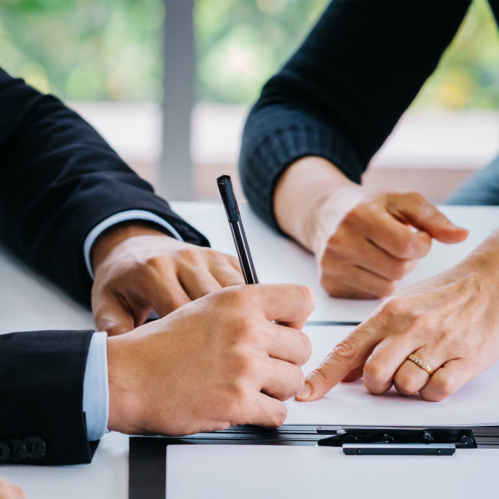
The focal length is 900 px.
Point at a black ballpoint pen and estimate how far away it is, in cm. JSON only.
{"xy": [237, 229], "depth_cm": 57.6}
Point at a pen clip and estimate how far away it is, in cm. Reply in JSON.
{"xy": [228, 198], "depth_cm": 55.6}
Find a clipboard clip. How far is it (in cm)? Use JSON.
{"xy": [397, 439], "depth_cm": 56.0}
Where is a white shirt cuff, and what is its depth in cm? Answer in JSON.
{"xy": [96, 387], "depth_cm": 55.4}
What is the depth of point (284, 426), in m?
0.587
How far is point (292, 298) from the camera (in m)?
0.595
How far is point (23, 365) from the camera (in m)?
0.555
